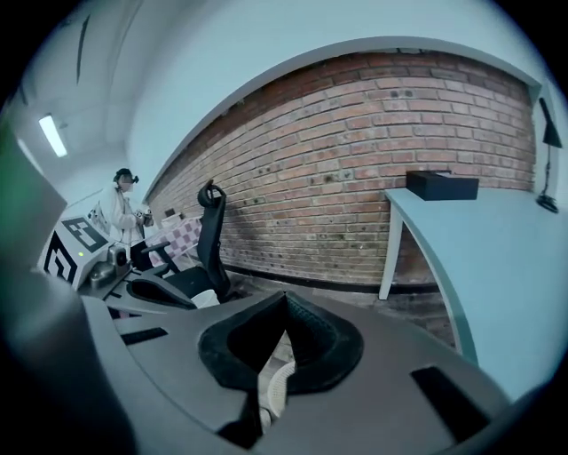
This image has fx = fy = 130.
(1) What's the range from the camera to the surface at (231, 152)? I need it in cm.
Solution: 82.6 cm
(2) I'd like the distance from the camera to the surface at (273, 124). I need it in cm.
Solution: 63.3 cm
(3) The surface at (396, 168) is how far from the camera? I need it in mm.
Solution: 488 mm
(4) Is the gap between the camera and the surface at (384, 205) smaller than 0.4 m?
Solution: No
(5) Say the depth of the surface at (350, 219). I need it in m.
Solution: 0.700 m
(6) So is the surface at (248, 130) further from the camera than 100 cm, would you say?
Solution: No
